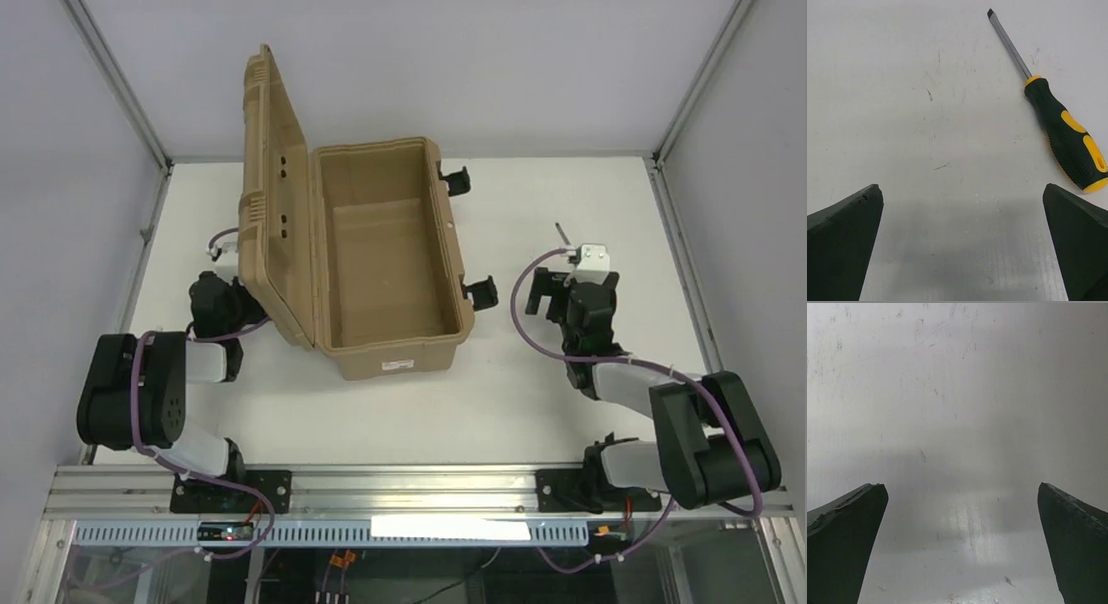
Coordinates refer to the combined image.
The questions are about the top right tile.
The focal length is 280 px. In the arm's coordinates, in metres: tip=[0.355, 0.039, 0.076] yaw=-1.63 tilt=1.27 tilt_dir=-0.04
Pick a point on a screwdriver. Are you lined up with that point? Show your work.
Screwdriver: at (1069, 138)
Where the gripper would land if it went straight down: (970, 210)
Gap right in the image ≈ 0.071 m
Gap up in the image ≈ 0.046 m
Image right, in the arm's axes = (cos(yaw), sin(yaw)) = (cos(-1.63), sin(-1.63)) = (-0.059, -0.998)
Image up, in the arm's axes = (-sin(yaw), cos(yaw)) = (0.998, -0.059)
Move = gap right · image right + gap up · image up = 0.071 · (-0.059, -0.998) + 0.046 · (0.998, -0.059) = (0.042, -0.074) m
Goal = tip + move = (0.355, 0.039) + (0.042, -0.074) = (0.397, -0.035) m
Distance to move = √(0.042² + (-0.074)²) = 0.085 m
Lined up (within 0.02 m)? 0.085 ≥ 0.02, so no
